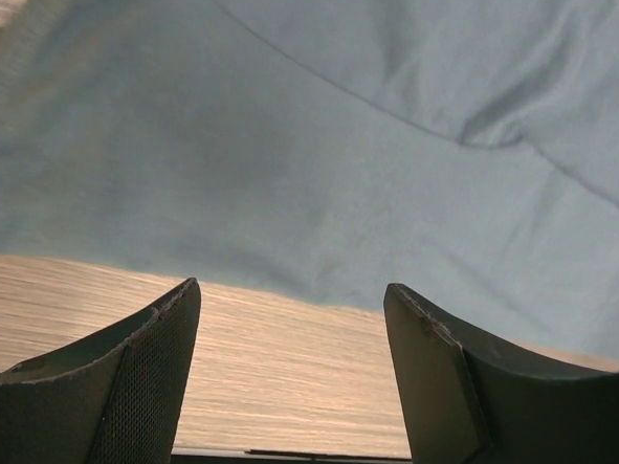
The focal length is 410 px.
distance camera to point [333, 226] = 219 millimeters
camera distance point [7, 139] minus point [417, 311] = 43 millimeters
depth order point [495, 404] vs point [608, 24] - farther = Point [608, 24]
